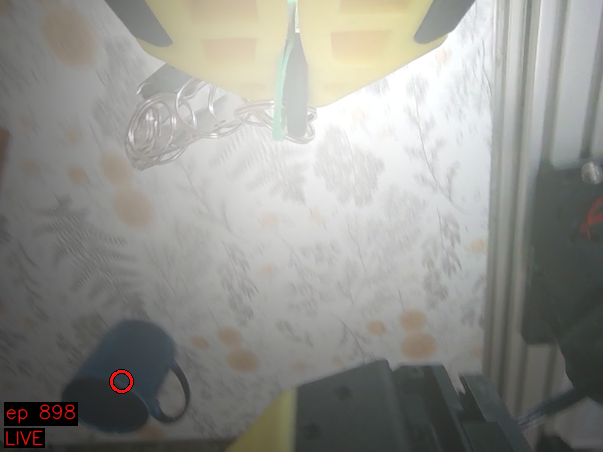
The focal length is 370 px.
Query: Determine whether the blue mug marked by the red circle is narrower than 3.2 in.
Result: no
